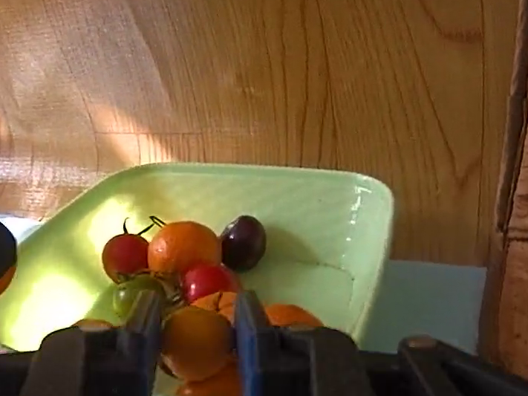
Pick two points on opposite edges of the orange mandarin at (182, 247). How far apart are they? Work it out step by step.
Physical span ≈ 3.9 cm
Opposite edges: (147, 262), (215, 234)
Span in pixels = √((215 - 147)² + (262 - 234)²) = 74 px
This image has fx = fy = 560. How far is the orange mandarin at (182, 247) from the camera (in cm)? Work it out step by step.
Distance from the camera = focal length × physical span / span in pixels = 560 × 3.9 / 74 = 29.5 cm
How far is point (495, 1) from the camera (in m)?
0.243
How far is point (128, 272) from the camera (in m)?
0.300
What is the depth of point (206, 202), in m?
0.331
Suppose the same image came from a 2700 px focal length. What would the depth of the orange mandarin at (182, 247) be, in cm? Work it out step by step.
Distance from the camera = focal length × physical span / span in pixels = 2700 × 3.9 / 74 = 142.3 cm
